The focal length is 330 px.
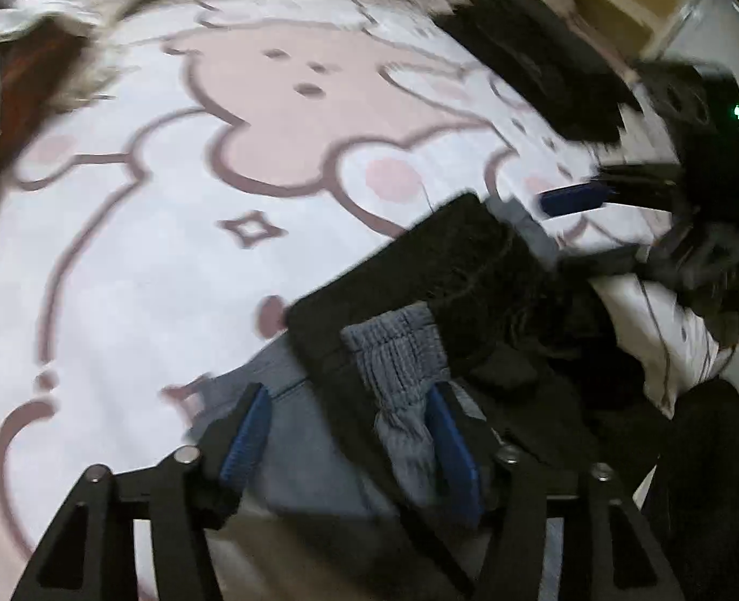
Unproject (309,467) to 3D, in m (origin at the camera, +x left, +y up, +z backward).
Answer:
(0.023, -0.068, -0.122)

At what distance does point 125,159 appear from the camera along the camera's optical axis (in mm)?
179

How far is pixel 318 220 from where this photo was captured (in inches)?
7.64

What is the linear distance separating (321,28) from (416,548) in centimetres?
53.9

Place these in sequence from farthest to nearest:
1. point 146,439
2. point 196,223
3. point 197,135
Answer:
point 197,135 → point 196,223 → point 146,439

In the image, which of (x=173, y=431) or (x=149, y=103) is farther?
(x=149, y=103)

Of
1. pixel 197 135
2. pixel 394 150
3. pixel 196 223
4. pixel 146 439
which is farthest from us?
pixel 394 150

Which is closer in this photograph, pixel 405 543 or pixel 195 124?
pixel 405 543

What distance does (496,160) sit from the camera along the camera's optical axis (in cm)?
28.6

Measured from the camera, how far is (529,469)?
0.07 m

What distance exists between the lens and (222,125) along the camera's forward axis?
0.21 metres

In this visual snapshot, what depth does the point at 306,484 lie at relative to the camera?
120 millimetres

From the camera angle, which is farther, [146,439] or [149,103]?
[149,103]

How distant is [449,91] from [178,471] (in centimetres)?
42.4

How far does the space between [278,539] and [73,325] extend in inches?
5.99

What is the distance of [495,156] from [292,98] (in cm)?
19.9

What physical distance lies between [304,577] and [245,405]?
3.55 inches

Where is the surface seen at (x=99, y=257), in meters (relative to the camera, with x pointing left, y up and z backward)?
(0.158, 0.026, -0.146)

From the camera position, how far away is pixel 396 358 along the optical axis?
0.12 metres

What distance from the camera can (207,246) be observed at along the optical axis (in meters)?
0.17

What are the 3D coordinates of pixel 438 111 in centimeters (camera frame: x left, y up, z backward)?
(-7.5, 19.6, -30.0)

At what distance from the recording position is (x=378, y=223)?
8.06 inches

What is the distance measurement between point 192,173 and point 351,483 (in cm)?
20.5
